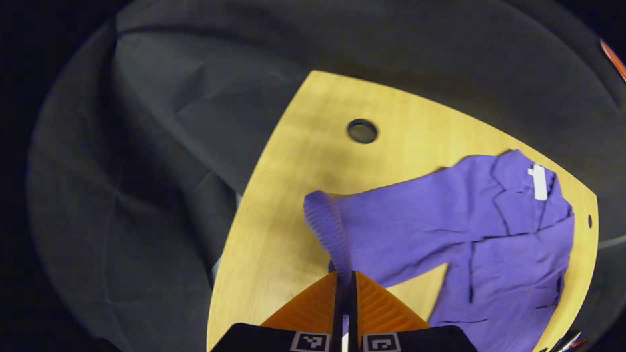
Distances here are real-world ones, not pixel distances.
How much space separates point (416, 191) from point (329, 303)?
10.74 inches

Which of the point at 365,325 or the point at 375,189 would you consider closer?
the point at 365,325

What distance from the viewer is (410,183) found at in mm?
316

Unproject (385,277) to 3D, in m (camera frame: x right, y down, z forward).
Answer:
(0.099, 0.163, 0.259)

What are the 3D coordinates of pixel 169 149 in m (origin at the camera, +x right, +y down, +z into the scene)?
(-0.457, -0.103, 0.557)

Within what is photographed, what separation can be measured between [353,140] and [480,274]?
0.344m

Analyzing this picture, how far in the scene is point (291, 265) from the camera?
27.3 centimetres

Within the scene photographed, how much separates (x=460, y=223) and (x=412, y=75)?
0.321 m

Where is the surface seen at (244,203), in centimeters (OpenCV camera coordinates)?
(-10.7, 4.6, 31.6)

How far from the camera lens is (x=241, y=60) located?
0.392 m

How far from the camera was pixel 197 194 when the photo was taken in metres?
0.755

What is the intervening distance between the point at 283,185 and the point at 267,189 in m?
0.027

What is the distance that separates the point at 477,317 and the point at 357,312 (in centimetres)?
32.8

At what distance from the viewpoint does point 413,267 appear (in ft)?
0.855

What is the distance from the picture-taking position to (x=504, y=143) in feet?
1.142

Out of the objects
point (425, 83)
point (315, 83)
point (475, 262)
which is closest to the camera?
point (475, 262)

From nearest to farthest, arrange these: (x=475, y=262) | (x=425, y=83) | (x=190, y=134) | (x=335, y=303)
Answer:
(x=335, y=303)
(x=475, y=262)
(x=425, y=83)
(x=190, y=134)

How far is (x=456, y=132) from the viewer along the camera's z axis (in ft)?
1.187

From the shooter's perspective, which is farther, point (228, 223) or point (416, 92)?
point (228, 223)

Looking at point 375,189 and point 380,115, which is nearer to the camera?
point 375,189

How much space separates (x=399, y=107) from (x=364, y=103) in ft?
0.237

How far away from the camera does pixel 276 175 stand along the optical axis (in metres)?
0.336

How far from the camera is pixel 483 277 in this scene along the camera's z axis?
227 mm
